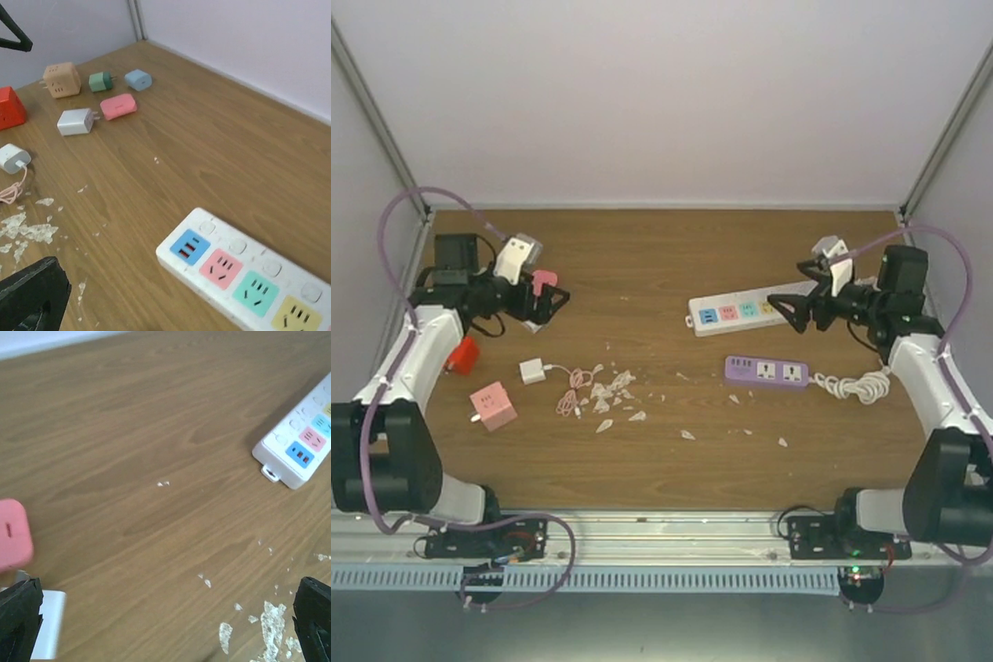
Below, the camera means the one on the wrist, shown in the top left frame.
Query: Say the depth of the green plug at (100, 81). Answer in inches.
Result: The camera is 24.4 in from the green plug at (100, 81).
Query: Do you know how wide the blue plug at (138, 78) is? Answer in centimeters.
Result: roughly 5.2 cm
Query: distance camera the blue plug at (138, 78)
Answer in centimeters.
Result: It's roughly 60.5 cm from the lens.
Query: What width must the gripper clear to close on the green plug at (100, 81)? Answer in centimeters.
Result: Something like 5.0 cm.
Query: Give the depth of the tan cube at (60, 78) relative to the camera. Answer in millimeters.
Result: 598 mm, roughly.
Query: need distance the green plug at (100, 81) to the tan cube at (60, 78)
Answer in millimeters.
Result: It's about 79 mm.
